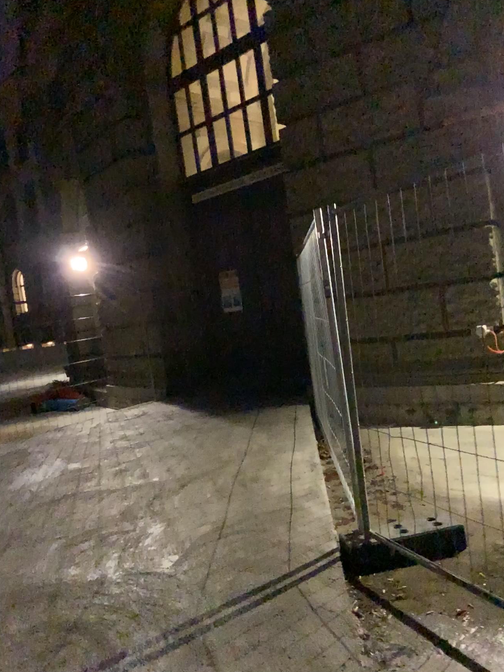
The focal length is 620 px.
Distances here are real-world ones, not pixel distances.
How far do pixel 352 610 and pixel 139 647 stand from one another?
958 mm

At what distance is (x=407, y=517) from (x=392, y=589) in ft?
2.14

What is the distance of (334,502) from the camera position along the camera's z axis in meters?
3.99

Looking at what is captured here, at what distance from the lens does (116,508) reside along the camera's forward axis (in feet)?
14.6

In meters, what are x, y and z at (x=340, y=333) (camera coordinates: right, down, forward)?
(0.50, -0.01, 3.47)

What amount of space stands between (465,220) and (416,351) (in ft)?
2.20

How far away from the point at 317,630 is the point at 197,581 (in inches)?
30.5

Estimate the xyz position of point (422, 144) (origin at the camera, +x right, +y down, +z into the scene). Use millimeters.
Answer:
(721, -811, 2632)

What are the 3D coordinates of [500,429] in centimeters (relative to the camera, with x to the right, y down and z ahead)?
(95, 36, 237)

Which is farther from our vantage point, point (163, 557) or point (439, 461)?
point (163, 557)

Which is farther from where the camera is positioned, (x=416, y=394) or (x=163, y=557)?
(x=163, y=557)

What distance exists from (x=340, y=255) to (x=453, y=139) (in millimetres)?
1030

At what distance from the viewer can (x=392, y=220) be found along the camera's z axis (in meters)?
2.90

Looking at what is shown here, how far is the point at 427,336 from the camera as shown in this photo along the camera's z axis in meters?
2.73

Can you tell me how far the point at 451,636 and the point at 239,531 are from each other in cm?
150

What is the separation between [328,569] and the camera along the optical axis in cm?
318

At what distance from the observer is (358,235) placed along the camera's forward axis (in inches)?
126

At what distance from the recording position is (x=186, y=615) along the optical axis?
288cm

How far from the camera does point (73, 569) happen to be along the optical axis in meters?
3.52

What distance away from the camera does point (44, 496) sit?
16.3 ft
